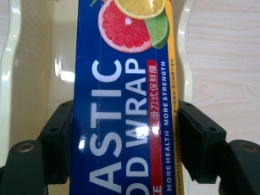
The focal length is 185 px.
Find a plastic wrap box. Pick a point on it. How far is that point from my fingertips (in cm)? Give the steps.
Where the fingertips would meet: pixel (121, 114), depth: about 11.4 cm
Plastic wrap box: pixel (124, 114), depth: about 8.9 cm
Forward = object depth - fingertip depth = 8.9 - 11.4 = -2.5 cm
Right of the fingertips: about -0.1 cm
Down from the fingertips: about -0.2 cm
Total distance = sqrt(forward^2 + right^2 + down^2) = sqrt((-2.5)^2 + (-0.1)^2 + (-0.2)^2) = 2.5 cm
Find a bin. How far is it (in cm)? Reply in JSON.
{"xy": [32, 76], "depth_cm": 20.4}
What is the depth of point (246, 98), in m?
0.362
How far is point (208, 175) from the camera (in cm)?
7.6
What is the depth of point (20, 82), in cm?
17.0
